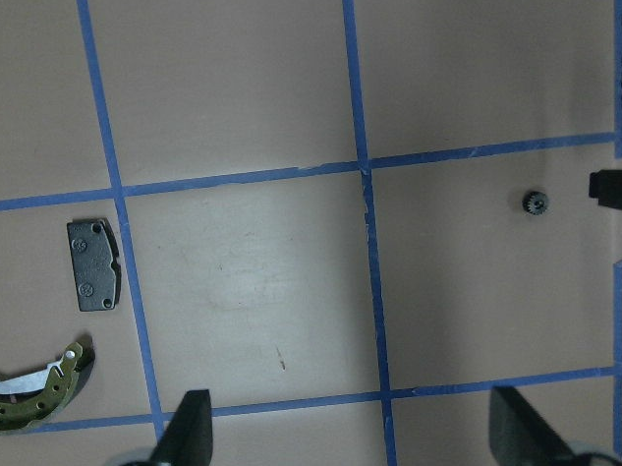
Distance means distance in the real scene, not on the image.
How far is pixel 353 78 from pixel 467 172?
141 mm

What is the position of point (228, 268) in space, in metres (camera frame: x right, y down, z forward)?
(-0.082, 0.036, 0.455)

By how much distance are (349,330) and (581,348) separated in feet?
0.78

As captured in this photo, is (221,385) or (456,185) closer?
(456,185)

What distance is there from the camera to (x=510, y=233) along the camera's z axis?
44.6cm

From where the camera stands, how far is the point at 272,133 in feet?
1.42

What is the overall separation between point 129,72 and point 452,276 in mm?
367

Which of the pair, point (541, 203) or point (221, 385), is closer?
point (541, 203)

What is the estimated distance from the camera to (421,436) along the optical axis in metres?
0.48

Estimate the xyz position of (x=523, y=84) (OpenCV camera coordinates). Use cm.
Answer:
(19.7, -13.8, 42.3)

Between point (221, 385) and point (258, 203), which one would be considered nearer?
point (258, 203)

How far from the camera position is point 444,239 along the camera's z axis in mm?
448

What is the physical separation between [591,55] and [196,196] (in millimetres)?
392

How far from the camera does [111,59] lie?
42.3 cm

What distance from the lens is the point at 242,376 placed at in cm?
47.4

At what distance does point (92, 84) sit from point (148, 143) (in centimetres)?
7.3

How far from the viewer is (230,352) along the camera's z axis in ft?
1.54

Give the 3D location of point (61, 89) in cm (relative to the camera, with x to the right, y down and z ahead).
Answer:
(-23.4, -13.4, 42.7)

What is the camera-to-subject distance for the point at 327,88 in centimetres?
42.5

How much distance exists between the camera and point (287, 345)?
0.47 meters

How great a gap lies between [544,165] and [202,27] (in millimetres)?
346
